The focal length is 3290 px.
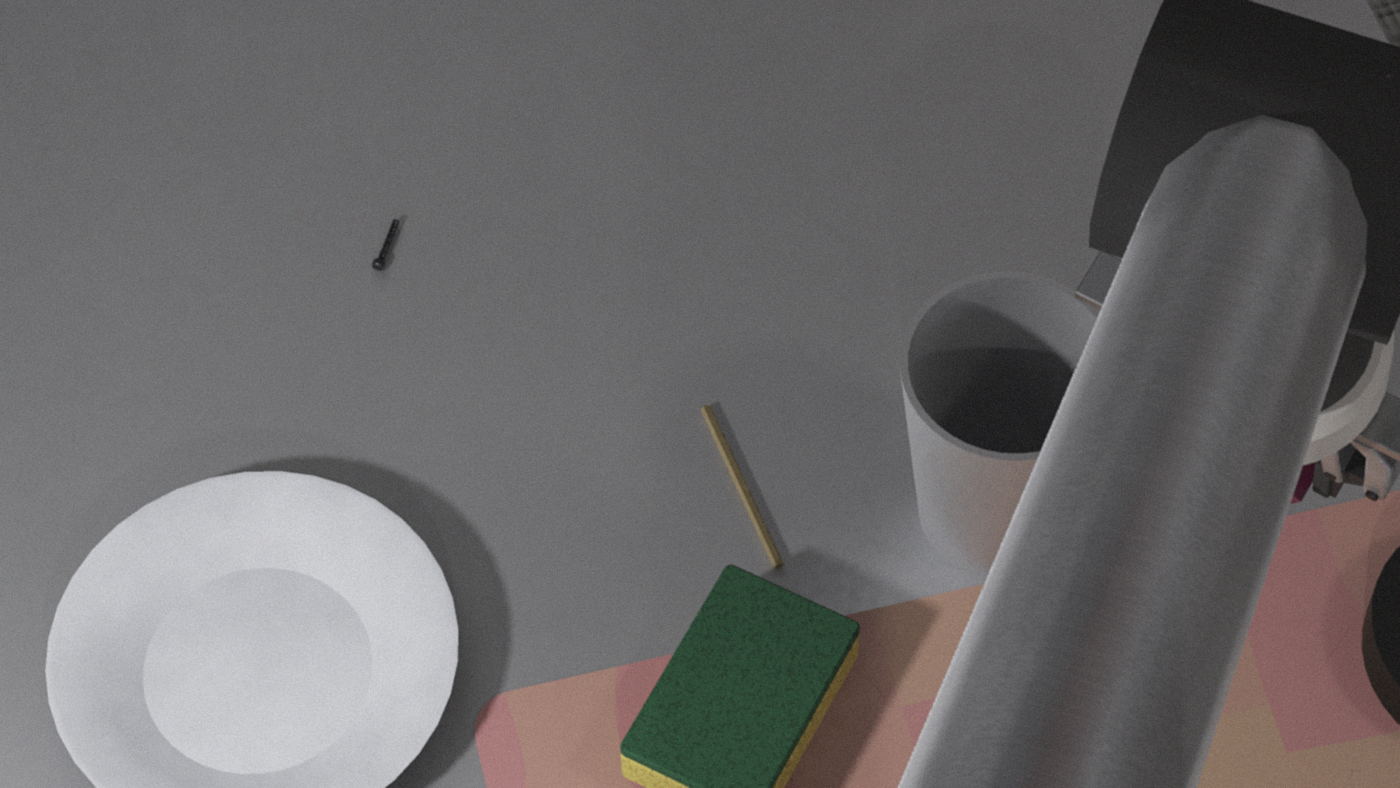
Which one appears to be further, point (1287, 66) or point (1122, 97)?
point (1122, 97)

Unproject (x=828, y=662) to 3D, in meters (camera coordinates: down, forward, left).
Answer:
(0.104, 1.274, -0.050)

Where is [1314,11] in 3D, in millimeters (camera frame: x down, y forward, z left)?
(-171, 1470, -275)

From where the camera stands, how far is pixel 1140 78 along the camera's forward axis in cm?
88.0

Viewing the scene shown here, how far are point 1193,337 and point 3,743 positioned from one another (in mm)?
646

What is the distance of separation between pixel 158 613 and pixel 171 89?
264mm

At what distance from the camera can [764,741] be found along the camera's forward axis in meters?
1.257

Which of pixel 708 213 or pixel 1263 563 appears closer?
pixel 1263 563

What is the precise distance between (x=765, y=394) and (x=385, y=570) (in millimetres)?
177

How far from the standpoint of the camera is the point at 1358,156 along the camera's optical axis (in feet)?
2.846

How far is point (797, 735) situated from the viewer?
1.259 m

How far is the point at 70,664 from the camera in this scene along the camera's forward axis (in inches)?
50.71

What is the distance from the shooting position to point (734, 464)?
134.7cm

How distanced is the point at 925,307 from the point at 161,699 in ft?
1.107

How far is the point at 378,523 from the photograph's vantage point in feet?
4.324

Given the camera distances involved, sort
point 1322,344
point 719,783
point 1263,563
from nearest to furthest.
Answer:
point 1263,563, point 1322,344, point 719,783

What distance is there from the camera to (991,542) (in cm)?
129.3
